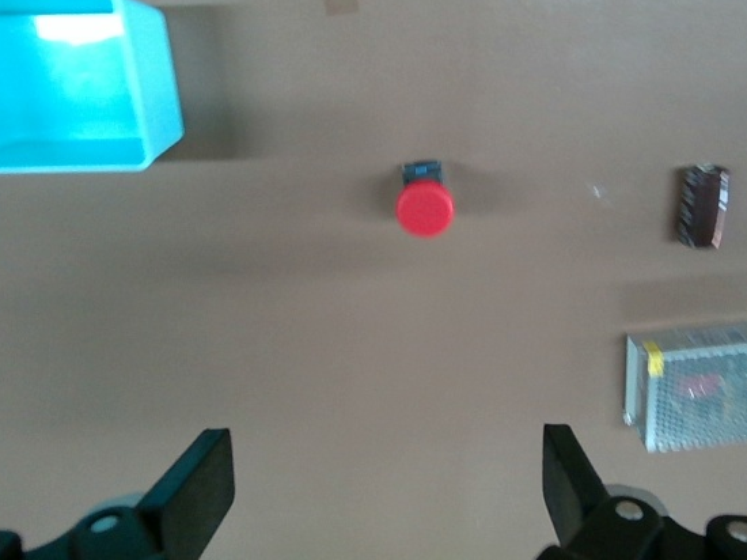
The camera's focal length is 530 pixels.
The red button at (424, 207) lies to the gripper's right.
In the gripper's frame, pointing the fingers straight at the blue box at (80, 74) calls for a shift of 24.2 cm to the left and 16.4 cm up.
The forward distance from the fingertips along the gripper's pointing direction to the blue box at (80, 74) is 23.3 cm.
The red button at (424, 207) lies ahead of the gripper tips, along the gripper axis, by 18.9 cm.
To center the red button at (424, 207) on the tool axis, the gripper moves 1.0 cm to the right and 6.7 cm up.
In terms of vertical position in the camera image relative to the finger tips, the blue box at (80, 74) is further up.
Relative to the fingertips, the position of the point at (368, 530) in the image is lower.
